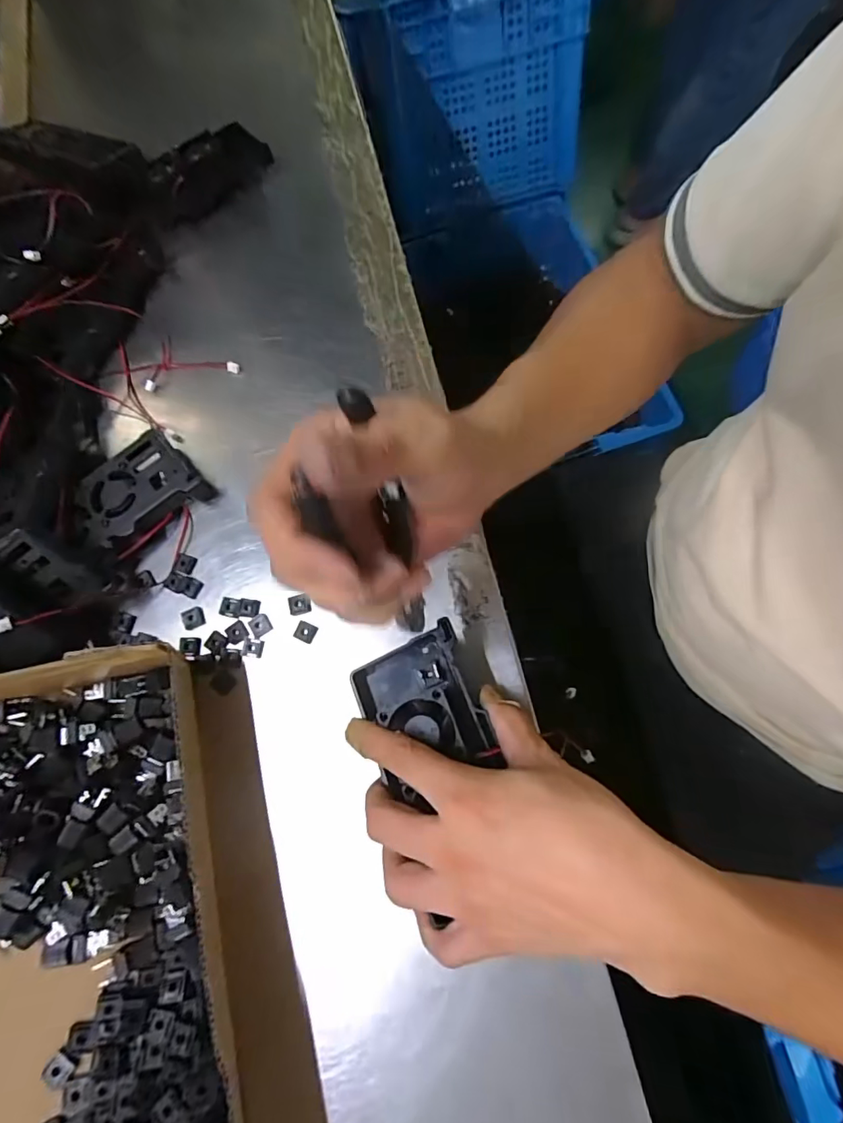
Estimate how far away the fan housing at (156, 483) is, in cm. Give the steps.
Endpoints: (85, 528), (197, 466)
Actual size ≈ 9.3 cm
Apparent size = sqrt((197 - 85)^2 + (528 - 466)^2) = 128 px
Focal length ≈ 500 px
Distance = focal length * actual size / apparent size = 500 * 9.3 / 128 = 36.3 cm
